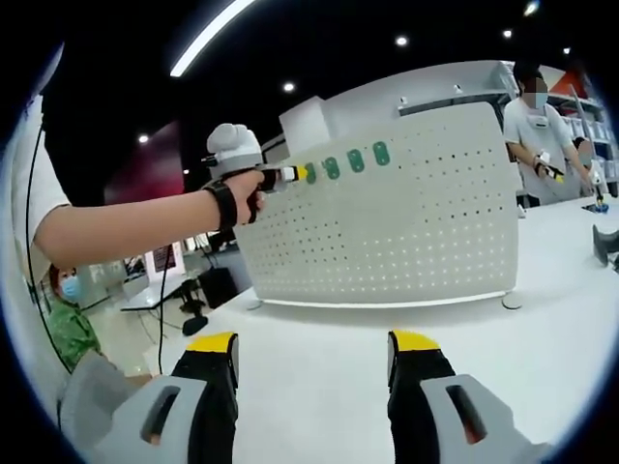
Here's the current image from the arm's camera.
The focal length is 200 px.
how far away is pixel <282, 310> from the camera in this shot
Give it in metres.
0.542 metres.
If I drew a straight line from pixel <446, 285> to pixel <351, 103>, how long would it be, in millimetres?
2957 millimetres.
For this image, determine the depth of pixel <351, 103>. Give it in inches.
96.4 inches.
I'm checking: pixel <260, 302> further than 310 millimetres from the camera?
Yes.
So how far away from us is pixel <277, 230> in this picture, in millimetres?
513 millimetres.
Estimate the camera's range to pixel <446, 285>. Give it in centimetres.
33.7 centimetres.
